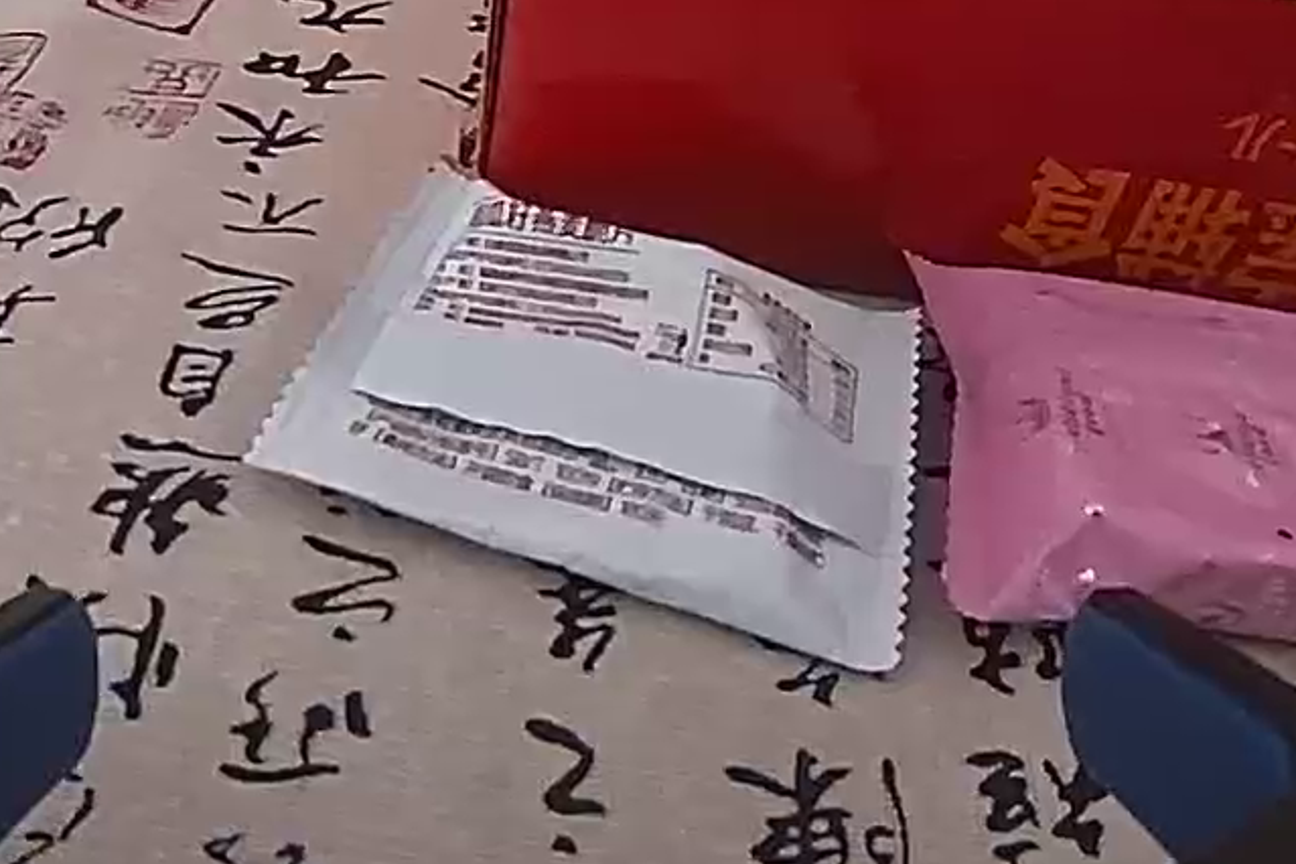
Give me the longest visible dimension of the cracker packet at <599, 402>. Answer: 82 mm
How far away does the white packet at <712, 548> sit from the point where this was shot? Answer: 188 mm
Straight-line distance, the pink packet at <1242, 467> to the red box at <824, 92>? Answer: 83 mm
